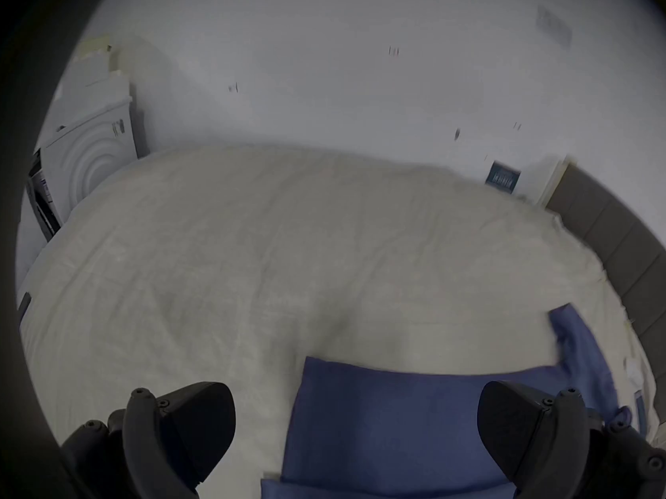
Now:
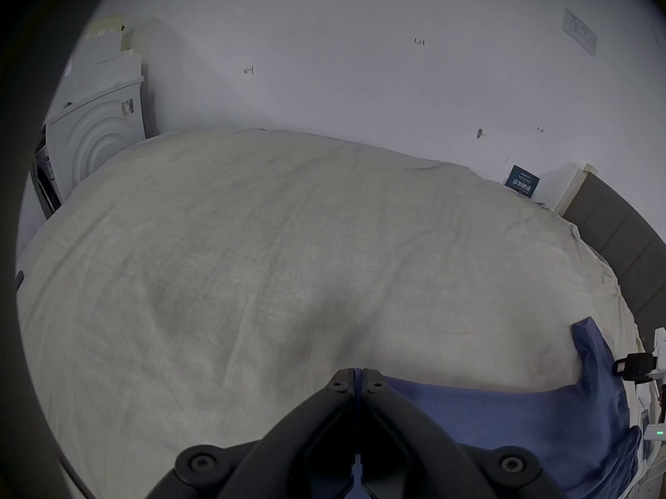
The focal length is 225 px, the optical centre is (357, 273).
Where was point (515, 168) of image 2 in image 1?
[495, 164]
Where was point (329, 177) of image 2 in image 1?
[312, 189]
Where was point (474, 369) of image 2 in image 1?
[445, 355]
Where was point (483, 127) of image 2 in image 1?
[460, 127]
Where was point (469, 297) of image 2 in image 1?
[442, 291]
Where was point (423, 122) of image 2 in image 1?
[401, 127]
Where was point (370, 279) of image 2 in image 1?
[349, 280]
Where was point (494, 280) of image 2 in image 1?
[467, 274]
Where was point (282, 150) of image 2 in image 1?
[268, 165]
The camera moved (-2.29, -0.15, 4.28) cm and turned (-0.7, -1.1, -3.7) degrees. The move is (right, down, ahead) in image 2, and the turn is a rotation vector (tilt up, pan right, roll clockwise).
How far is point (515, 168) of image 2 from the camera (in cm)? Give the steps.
Same point in image 1: (495, 164)
Lens distortion: too large to triangulate
Depth by eye ≈ 77.9 cm
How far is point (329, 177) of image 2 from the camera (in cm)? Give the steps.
Same point in image 1: (312, 189)
Lens distortion: small
Without the rotation = (312, 189) rotated by (0.7, 1.1, 3.7) degrees = (322, 184)
Parallax in x = 322 - 329 = -7 px, too small to triangulate
Depth by eye ≈ 46.4 cm
